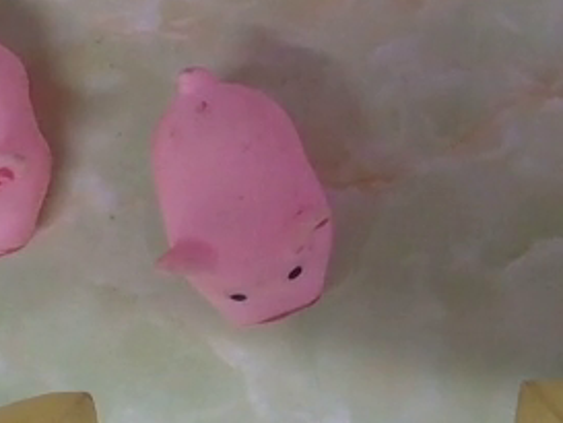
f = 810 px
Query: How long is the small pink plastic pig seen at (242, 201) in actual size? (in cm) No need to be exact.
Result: 4
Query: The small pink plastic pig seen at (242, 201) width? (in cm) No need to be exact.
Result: 3
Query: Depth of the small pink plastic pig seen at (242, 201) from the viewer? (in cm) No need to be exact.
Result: 14
